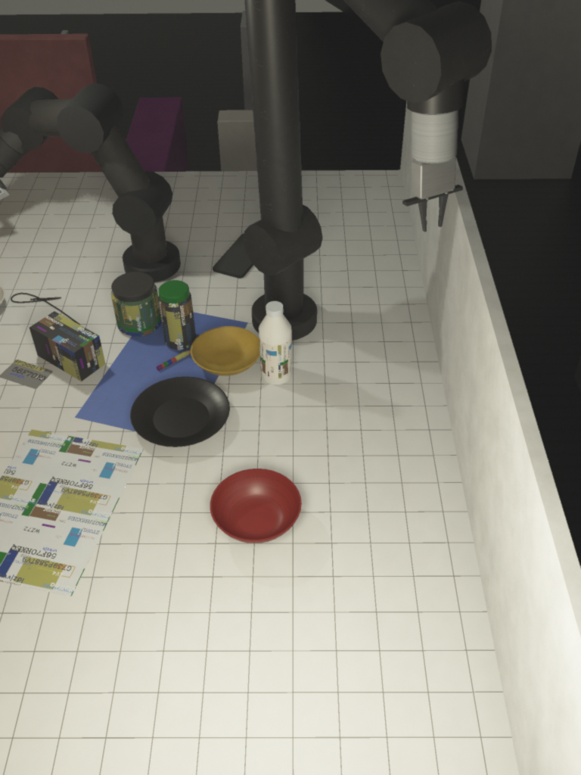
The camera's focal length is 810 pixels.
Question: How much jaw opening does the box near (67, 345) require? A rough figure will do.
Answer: About 0.1 m.

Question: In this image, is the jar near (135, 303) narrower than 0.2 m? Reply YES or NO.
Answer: YES.

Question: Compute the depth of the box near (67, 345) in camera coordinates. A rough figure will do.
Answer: About 1.5 m.

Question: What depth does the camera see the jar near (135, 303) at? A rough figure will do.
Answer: About 1.5 m.

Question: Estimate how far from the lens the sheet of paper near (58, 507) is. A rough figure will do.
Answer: About 1.3 m.

